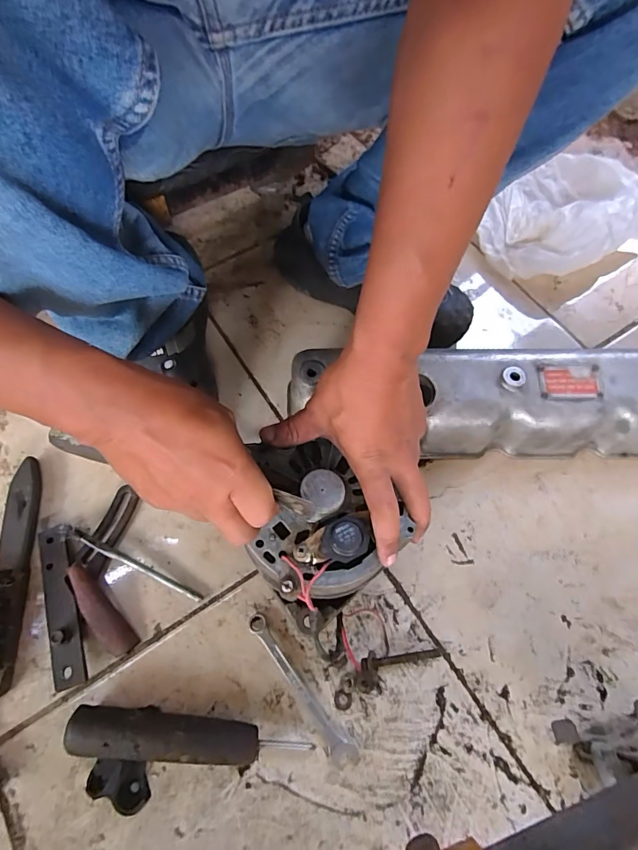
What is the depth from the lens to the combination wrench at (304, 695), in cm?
41.7
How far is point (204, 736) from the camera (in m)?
0.371
